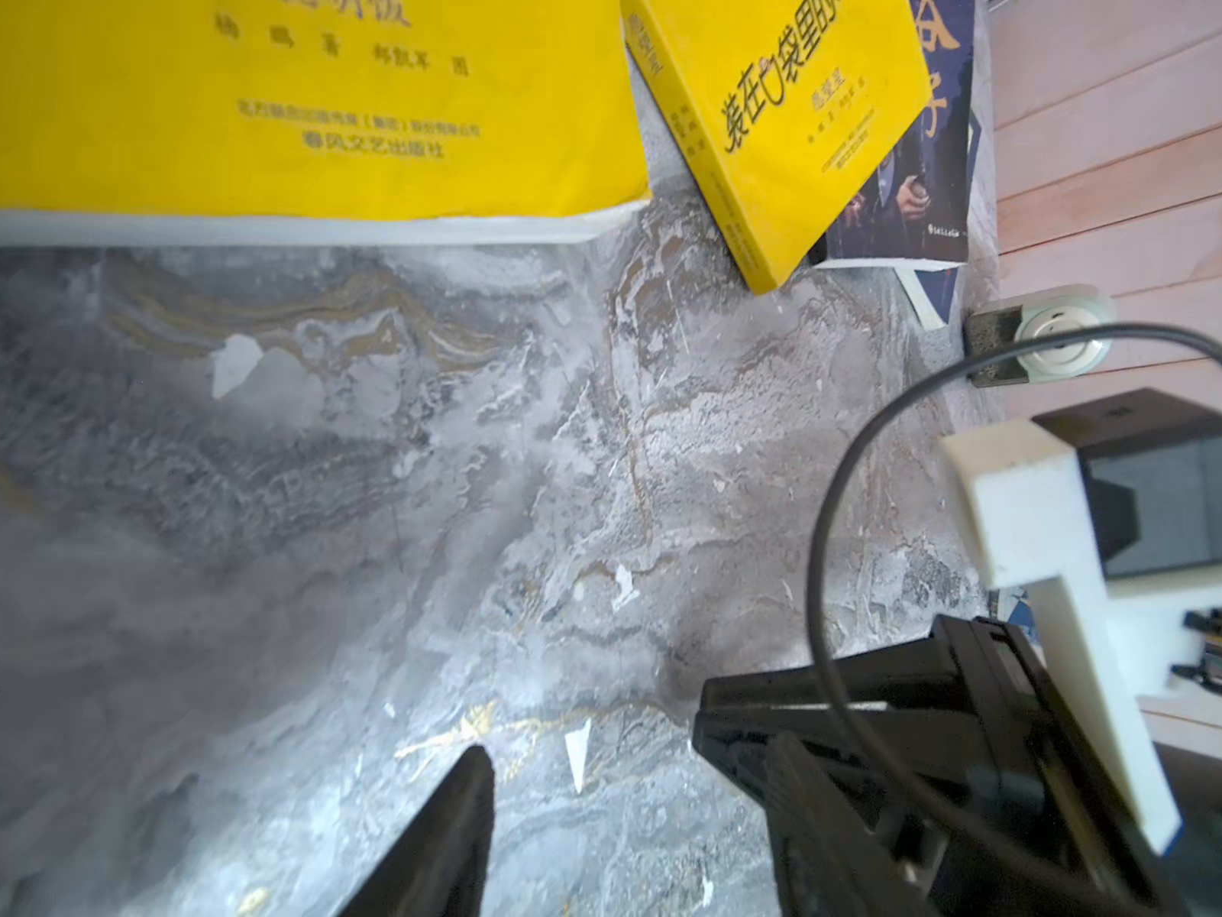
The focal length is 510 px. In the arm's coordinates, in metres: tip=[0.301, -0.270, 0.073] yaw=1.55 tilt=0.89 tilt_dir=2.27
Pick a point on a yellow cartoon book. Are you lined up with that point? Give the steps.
Yellow cartoon book: at (789, 87)
Where the gripper would land if lowered straight down: (485, 683)
Gap right in the image ≈ 0.109 m
Gap up in the image ≈ 0.197 m
Image right, in the arm's axes = (cos(yaw), sin(yaw)) = (cos(1.55), sin(1.55)) = (0.021, 1.000)
Image up, in the arm's axes = (-sin(yaw), cos(yaw)) = (-1.000, 0.021)
Move = gap right · image right + gap up · image up = 0.109 · (0.021, 1.000) + 0.197 · (-1.000, 0.021) = (-0.195, 0.113) m
Target = tip + move = (0.301, -0.270) + (-0.195, 0.113) = (0.106, -0.157) m
Length of the move = √((-0.195)² + 0.113²) = 0.225 m
Lined up (within 0.02 m)? 0.225 ≥ 0.02, so no
